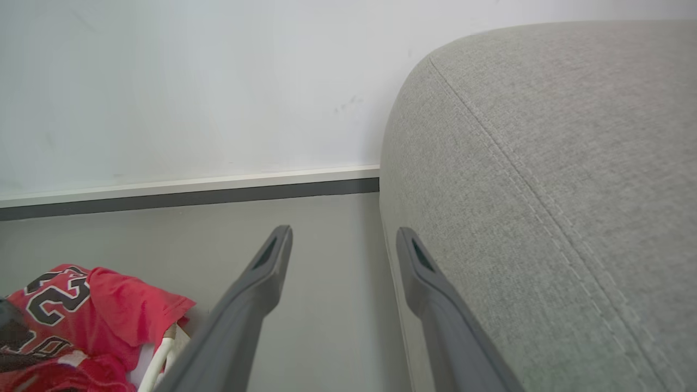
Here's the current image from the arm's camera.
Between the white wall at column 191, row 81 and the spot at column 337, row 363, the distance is 485 mm.
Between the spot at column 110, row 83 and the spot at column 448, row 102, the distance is 515 mm.
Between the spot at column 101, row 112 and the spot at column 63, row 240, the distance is 324 mm.
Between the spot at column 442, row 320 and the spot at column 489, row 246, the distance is 81 mm.
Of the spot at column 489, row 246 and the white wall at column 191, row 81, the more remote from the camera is the white wall at column 191, row 81.
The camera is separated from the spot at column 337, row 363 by 370 mm.
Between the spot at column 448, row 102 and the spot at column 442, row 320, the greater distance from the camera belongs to the spot at column 448, row 102.
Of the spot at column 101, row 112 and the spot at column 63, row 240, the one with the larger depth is the spot at column 63, row 240.
